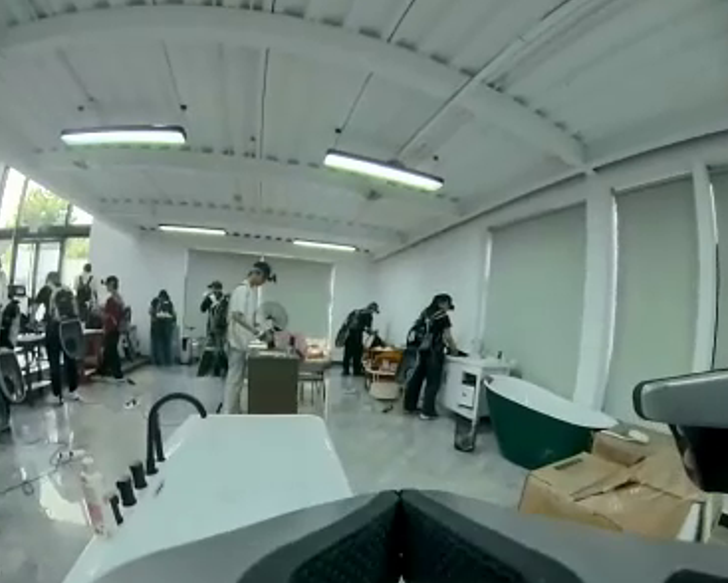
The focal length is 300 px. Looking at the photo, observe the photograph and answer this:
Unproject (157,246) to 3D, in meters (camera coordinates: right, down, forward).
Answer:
(-3.579, -0.881, 4.828)

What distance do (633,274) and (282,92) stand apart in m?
3.193

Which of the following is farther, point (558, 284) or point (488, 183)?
point (488, 183)

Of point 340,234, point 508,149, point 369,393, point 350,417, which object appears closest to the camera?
point 508,149

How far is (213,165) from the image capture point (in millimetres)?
3061

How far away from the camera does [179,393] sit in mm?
915

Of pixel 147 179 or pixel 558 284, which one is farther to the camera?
pixel 147 179

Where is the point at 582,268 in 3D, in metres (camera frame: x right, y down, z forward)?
(2.052, -0.290, 2.466)

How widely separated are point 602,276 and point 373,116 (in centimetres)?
240.6

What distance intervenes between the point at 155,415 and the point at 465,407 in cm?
292.6

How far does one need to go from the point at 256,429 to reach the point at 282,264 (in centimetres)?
394.2

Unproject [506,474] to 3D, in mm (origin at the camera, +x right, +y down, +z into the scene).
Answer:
(1106, 1400, 1881)

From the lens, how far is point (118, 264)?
4.612 meters

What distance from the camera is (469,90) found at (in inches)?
69.29

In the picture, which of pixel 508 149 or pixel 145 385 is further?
pixel 145 385

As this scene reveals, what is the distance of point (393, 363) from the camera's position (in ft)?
13.812

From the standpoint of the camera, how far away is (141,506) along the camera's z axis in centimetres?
63.0

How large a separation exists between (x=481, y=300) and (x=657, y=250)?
6.986 ft

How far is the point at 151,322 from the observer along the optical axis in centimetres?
475.9

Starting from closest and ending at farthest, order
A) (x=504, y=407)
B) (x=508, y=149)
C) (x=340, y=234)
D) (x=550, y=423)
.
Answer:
(x=550, y=423) < (x=504, y=407) < (x=508, y=149) < (x=340, y=234)

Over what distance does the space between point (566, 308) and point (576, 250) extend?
1.904 ft

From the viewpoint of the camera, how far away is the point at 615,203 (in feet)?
7.291

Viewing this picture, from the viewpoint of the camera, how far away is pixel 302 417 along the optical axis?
157.4 centimetres
